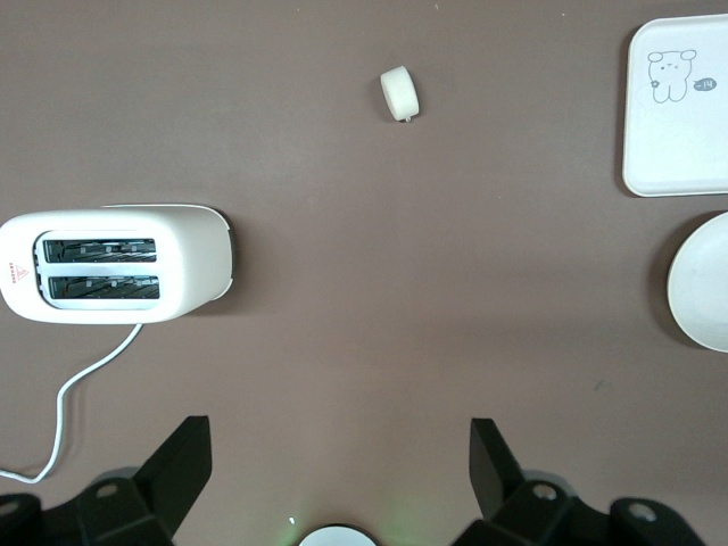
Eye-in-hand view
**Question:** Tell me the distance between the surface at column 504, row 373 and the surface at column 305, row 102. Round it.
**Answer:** Approximately 48cm.

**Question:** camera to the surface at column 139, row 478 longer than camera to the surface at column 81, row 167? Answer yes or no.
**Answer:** No.

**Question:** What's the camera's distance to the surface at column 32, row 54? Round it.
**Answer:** Approximately 60cm.

